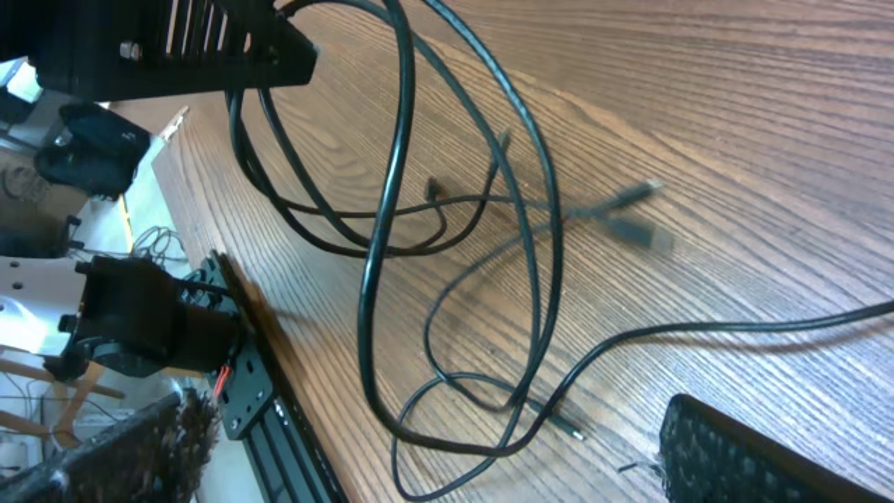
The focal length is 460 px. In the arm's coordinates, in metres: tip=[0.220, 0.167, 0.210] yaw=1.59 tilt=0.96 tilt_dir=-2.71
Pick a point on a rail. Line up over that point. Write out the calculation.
Rail: at (291, 443)
Spot straight below the gripper: (627, 441)
Gap right in the image ≈ -0.275 m
Gap up in the image ≈ -0.002 m
Image right, in the arm's axes = (cos(yaw), sin(yaw)) = (cos(1.59), sin(1.59)) = (-0.019, 1.000)
Image up, in the arm's axes = (-sin(yaw), cos(yaw)) = (-1.000, -0.019)
Move = gap right * image right + gap up * image up = -0.275 * (-0.019, 1.000) + (-0.002) * (-1.000, -0.019) = (0.007, -0.275) m
Goal = tip + move = (0.220, 0.167) + (0.007, -0.275) = (0.227, -0.108) m
Length of the move = sqrt(0.007^2 + (-0.275)^2) = 0.275 m
Already lined up (within 0.02 m)? 0.275 >= 0.02, so no
